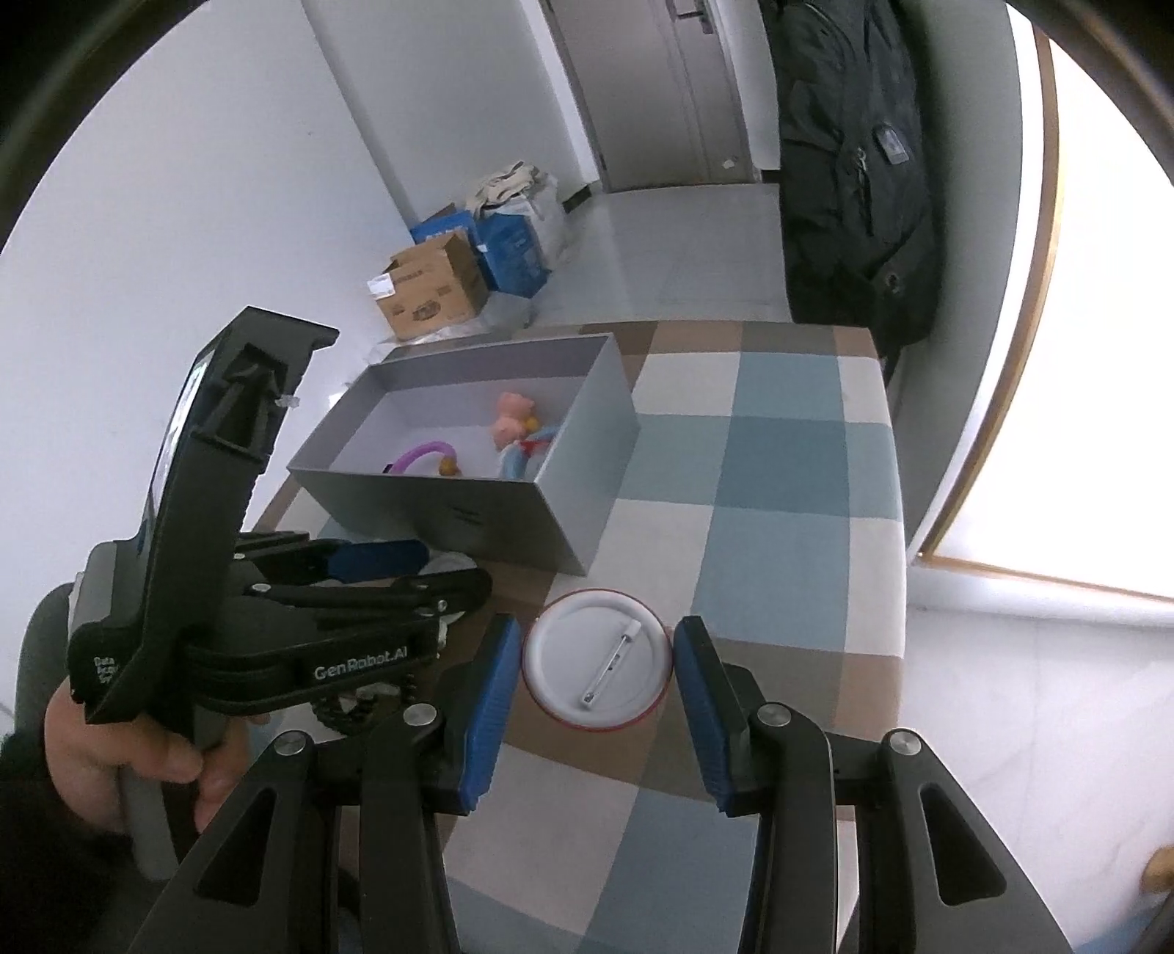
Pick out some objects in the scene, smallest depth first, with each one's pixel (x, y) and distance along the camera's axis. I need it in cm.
gray box: [555, 519]; 17.0 cm
pink toy figure: [516, 420]; 25.3 cm
brown cardboard box: [434, 284]; 102.2 cm
white plastic bag: [502, 312]; 115.6 cm
blue bag: [507, 252]; 122.0 cm
white plastic bag: [541, 205]; 128.8 cm

